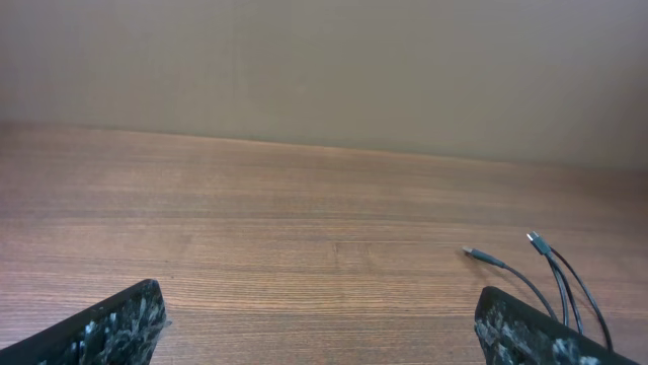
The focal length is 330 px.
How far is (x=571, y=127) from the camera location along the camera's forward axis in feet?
2.172

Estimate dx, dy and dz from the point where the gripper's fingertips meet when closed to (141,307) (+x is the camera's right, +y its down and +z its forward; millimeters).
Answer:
(-46, -2, -11)

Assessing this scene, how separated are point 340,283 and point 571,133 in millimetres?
630

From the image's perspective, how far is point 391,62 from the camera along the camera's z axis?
22.39 inches

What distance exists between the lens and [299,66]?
56.0 cm

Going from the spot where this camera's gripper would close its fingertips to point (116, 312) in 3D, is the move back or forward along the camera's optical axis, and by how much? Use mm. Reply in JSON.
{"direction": "back", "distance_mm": 21}

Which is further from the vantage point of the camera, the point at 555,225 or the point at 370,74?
the point at 370,74

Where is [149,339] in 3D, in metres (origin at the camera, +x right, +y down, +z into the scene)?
(-0.047, 0.042, 0.088)

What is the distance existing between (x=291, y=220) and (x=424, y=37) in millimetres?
388

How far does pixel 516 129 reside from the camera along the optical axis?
0.654m

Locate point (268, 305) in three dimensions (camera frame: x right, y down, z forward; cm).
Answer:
(-5.1, 11.1, 29.8)

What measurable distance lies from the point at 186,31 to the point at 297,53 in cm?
17.7

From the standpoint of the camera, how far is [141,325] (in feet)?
0.275

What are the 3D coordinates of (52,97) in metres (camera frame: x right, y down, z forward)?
(-0.455, -0.143, 0.542)

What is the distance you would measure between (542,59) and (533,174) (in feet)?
0.704

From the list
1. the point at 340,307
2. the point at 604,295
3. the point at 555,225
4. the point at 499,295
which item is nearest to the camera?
the point at 499,295

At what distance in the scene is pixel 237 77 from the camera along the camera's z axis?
559 mm

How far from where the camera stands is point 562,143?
679 mm

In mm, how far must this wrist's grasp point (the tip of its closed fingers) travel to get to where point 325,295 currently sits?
233

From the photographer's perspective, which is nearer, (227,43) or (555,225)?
(555,225)

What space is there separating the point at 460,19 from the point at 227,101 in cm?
42.0

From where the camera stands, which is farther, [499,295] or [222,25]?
[222,25]

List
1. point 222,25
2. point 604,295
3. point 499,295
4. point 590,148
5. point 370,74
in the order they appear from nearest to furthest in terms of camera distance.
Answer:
point 499,295, point 604,295, point 222,25, point 370,74, point 590,148

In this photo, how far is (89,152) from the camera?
19.35 inches

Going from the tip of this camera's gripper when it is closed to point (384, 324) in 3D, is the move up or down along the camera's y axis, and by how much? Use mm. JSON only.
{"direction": "down", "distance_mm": 94}

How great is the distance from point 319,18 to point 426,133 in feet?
0.953

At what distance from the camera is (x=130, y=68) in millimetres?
536
